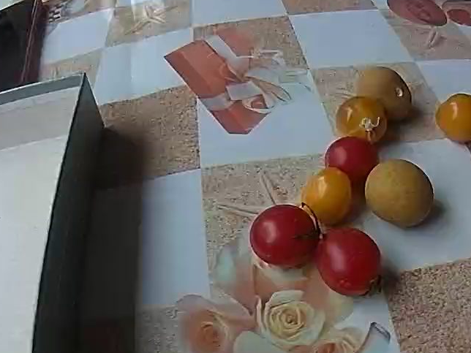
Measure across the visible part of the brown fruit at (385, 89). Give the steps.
Real size: about 3.0 cm
Edge pixels: (360, 71), (411, 108)
Size in pixels = sqrt((411 - 360)^2 + (108 - 71)^2) = 63 px
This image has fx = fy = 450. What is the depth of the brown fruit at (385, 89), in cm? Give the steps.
Depth = focal length * real size / size in pixels = 450 * 3.0 / 63 = 21.4 cm
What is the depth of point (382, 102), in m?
0.199
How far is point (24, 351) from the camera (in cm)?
15.5
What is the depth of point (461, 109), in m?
0.191
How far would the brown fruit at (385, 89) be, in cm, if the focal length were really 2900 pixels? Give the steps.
Depth = focal length * real size / size in pixels = 2900 * 3.0 / 63 = 138.1 cm
